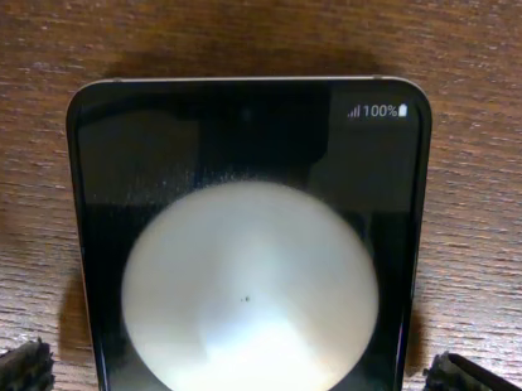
To line the gripper up with the phone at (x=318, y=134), it should move 15 mm right and 53 mm up.
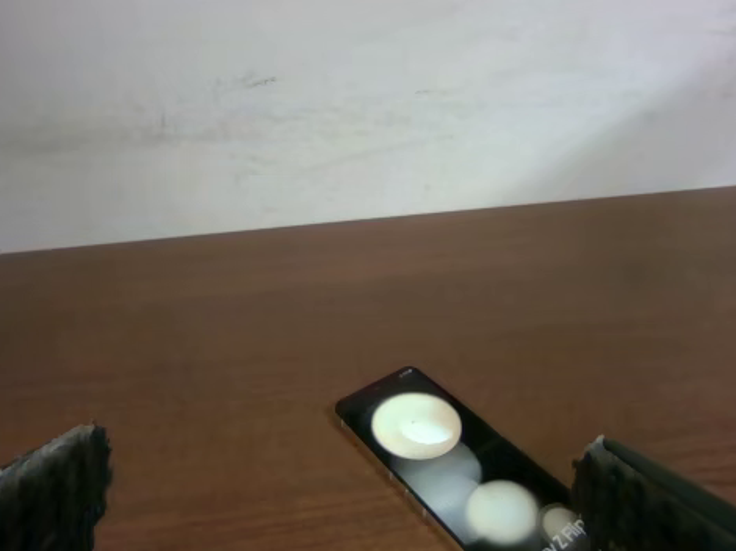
To line the gripper up with the phone, it should move 74 mm right and 151 mm down.
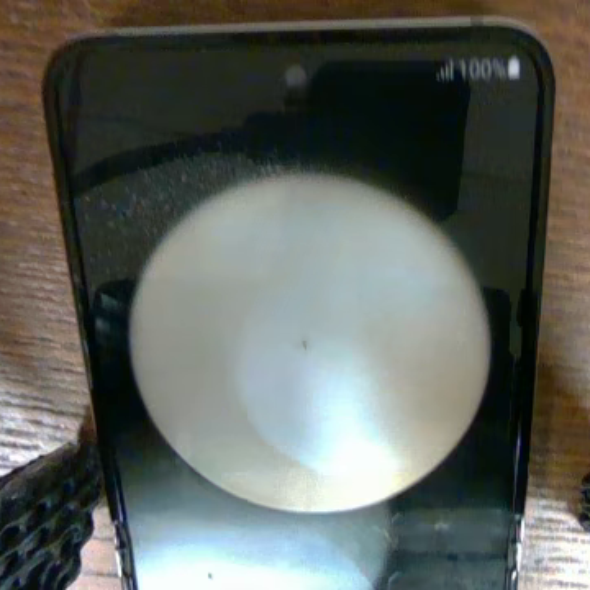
To line the gripper up with the phone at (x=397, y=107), it should move 7 mm right and 63 mm up.
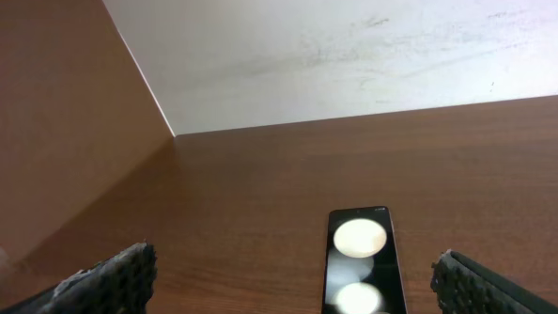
To line the gripper up with the phone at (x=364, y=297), it should move 55 mm right and 153 mm down.
